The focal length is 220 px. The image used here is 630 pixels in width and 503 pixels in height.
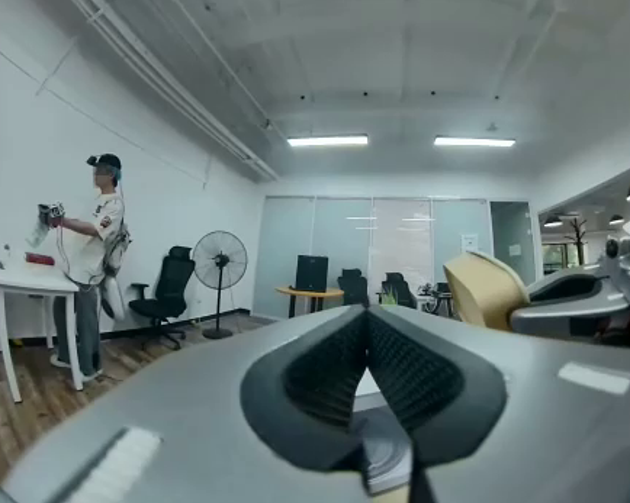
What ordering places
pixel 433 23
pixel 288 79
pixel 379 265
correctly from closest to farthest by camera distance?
pixel 433 23
pixel 288 79
pixel 379 265

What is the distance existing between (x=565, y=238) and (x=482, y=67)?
5852 mm

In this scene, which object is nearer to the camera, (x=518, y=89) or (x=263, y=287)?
(x=518, y=89)

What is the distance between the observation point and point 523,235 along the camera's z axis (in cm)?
349.8

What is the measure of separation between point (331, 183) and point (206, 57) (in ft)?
12.021

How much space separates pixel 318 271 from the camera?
3.722 meters

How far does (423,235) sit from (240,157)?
166.77 inches

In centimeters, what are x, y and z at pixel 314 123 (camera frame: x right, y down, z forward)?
(-12.6, -286.3, 442.5)

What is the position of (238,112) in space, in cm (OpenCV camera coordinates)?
(-175.6, -281.7, 403.2)

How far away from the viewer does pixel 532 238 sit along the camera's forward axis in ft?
10.660

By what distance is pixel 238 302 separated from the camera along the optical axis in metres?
5.311

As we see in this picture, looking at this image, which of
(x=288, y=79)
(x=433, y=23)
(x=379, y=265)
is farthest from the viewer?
(x=379, y=265)

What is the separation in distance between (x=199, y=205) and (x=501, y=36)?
5.689 meters

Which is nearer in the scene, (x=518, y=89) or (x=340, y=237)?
(x=518, y=89)

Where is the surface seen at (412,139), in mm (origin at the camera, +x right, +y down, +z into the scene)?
(2288, -2659, 4356)

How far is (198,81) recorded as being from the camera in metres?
2.900

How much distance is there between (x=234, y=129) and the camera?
13.357 feet

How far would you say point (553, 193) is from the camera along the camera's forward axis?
106.29 inches

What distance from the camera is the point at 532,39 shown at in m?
1.094

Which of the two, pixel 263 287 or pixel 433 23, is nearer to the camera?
pixel 433 23

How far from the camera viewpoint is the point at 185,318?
4.017 meters

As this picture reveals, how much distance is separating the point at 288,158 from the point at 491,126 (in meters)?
4.918

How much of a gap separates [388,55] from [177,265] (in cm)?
459.5
